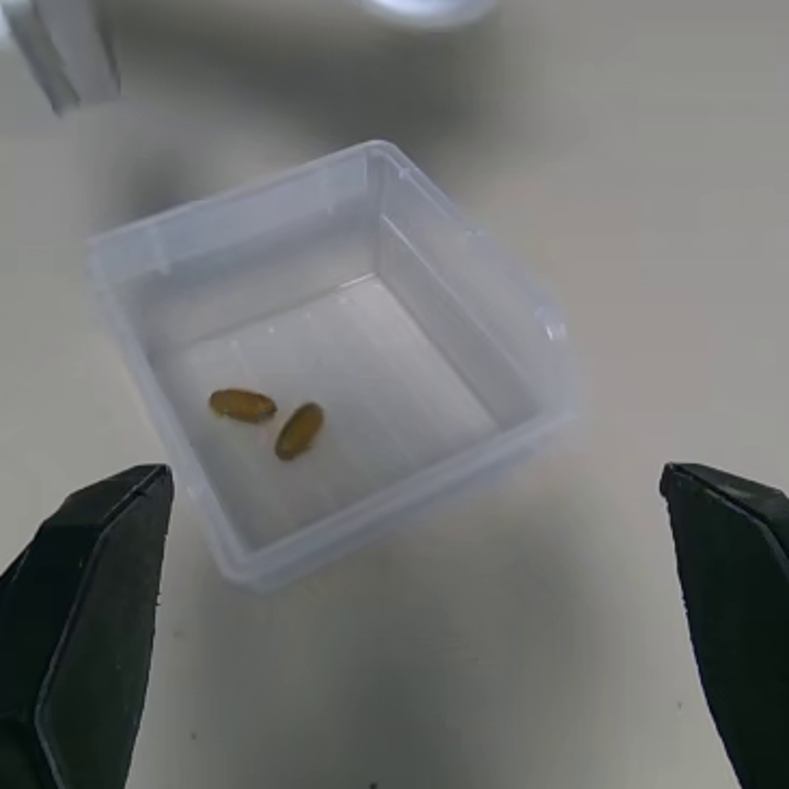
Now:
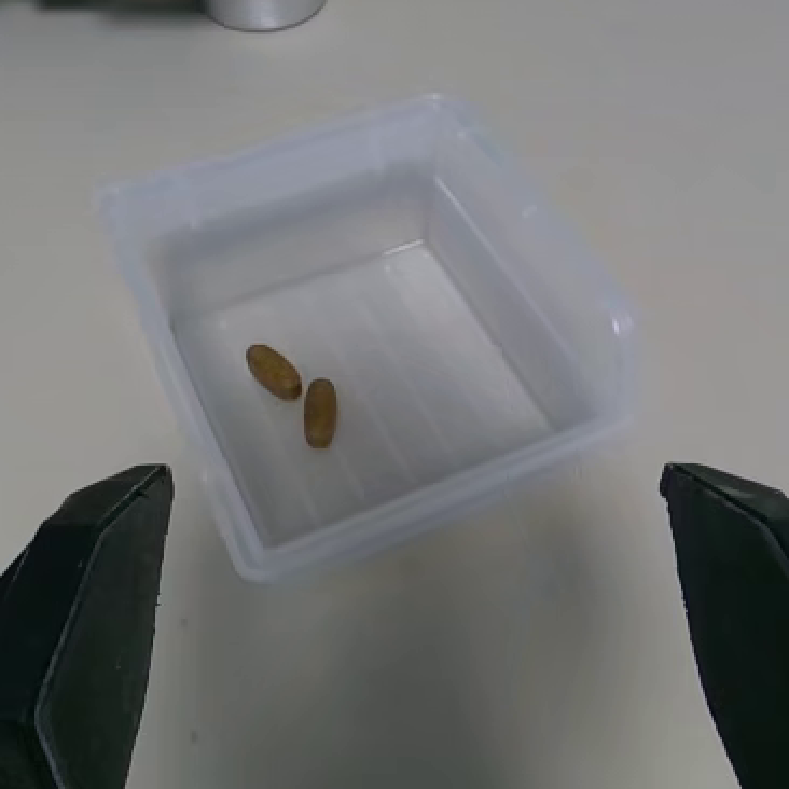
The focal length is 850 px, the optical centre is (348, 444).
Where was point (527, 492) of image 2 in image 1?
[485, 488]
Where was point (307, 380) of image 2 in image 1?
[277, 403]
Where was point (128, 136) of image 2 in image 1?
[94, 196]
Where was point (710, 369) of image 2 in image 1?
[643, 365]
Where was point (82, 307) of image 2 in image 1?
[63, 353]
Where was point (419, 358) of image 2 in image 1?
[377, 376]
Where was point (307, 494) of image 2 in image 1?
[282, 506]
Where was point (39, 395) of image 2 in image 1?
[28, 436]
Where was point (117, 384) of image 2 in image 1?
[100, 420]
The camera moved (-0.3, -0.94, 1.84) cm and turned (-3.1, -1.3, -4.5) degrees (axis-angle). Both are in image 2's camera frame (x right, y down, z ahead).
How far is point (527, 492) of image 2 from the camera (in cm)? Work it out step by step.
In image 1: (485, 488)
Lens distortion: small
With the camera's turn undone = (485, 488) rotated by (3.1, 1.3, 4.5) degrees = (503, 453)
Disparity in y = 453 - 492 = -39 px
Pixels from centre = 453 - 444 = 9 px
Depth = (focal length * move down - pixels from centre * move ahead) / disparity = (850 * (-0.94) - 9 * 1.84) / (-39) = (-799 - 16.56) / (-39) = -815.56 / (-39) = 20.9 cm
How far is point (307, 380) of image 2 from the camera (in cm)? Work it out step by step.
In image 1: (277, 403)
Lens distortion: small
With the camera's turn undone = (277, 403) rotated by (3.1, 1.3, 4.5) degrees = (301, 352)
Disparity in y = 352 - 380 = -28 px
Pixels from centre = 352 - 444 = -92 px
Depth = (focal length * move down - pixels from centre * move ahead) / disparity = (850 * (-0.94) - (-92) * 1.84) / (-28) = (-799 - (-169.28)) / (-28) = -629.72 / (-28) = 22.5 cm
